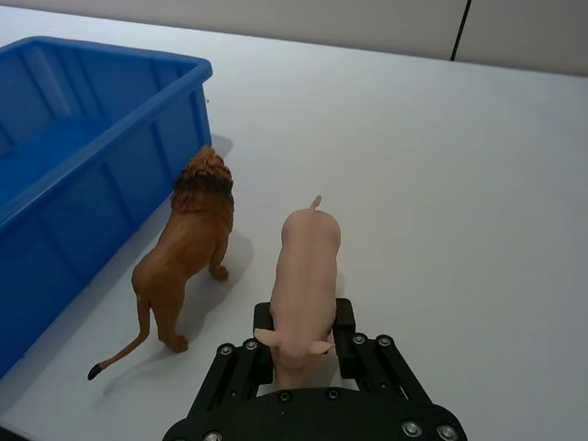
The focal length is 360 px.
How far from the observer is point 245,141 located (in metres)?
0.323

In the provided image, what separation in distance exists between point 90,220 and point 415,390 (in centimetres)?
18.3

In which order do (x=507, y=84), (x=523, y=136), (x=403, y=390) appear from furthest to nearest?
(x=507, y=84) → (x=523, y=136) → (x=403, y=390)

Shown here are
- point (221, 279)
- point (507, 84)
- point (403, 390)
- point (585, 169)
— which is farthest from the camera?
point (507, 84)

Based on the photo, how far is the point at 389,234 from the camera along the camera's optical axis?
0.243 m

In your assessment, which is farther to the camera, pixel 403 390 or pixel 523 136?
pixel 523 136

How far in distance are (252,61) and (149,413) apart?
39.6 cm

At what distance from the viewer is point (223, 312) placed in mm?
203

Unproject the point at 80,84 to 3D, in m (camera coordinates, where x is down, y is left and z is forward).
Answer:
(-0.120, 0.187, 0.316)

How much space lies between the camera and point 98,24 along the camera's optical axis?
21.39 inches

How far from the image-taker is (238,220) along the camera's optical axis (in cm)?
25.4

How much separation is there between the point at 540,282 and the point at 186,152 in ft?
0.830

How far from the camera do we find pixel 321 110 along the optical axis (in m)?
0.359

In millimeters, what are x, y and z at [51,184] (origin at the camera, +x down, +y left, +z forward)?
(-17, 112, 167)

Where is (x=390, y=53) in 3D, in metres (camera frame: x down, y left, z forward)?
(-0.216, -0.126, 0.464)

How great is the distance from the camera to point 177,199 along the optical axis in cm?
18.0

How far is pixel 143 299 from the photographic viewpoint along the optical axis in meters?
0.159

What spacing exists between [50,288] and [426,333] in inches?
7.89

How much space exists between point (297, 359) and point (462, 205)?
17.9cm

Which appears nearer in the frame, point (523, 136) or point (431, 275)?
point (431, 275)

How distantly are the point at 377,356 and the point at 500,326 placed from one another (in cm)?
9.6

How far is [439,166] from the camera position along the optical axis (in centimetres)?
29.3

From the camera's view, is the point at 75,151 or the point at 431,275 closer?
the point at 431,275
